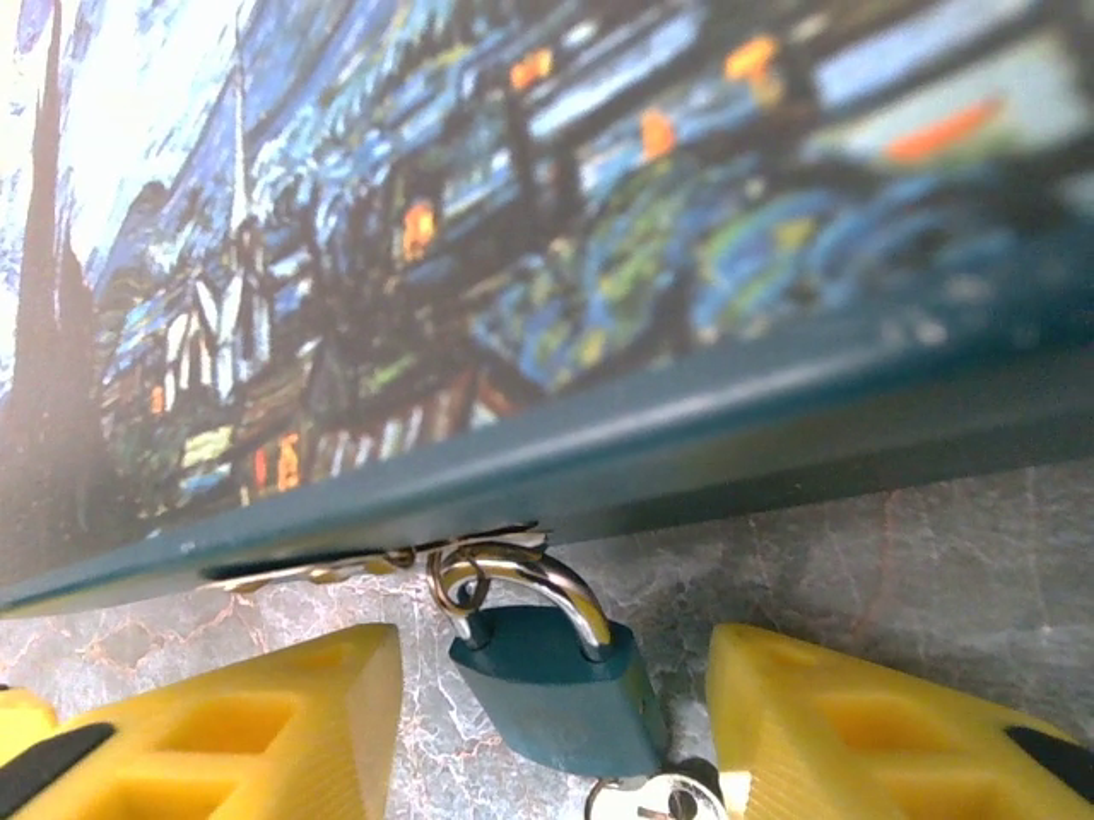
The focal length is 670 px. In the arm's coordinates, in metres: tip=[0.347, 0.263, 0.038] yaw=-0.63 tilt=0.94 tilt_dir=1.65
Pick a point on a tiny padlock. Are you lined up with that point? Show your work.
Tiny padlock: pixel (556, 673)
Going straight down, the gripper lands at: (556, 655)
Gap right in the picture ≈ 0.002 m
Gap up in the picture ≈ -0.001 m
Picture right, in the arm's axes = (cos(yaw), sin(yaw)) = (cos(-0.63), sin(-0.63)) = (0.808, -0.589)
Picture up, in the arm's axes = (-sin(yaw), cos(yaw)) = (0.589, 0.808)
Move = gap right × picture right + gap up × picture up = 0.002 × (0.808, -0.589) + (-0.001) × (0.589, 0.808) = (0.001, -0.002) m
New position = tip + move = (0.347, 0.263) + (0.001, -0.002) = (0.348, 0.261) m
Distance to move = √(0.001² + (-0.002)²) = 0.002 m
Lined up (within 0.02 m)? 0.002 < 0.02, so yes
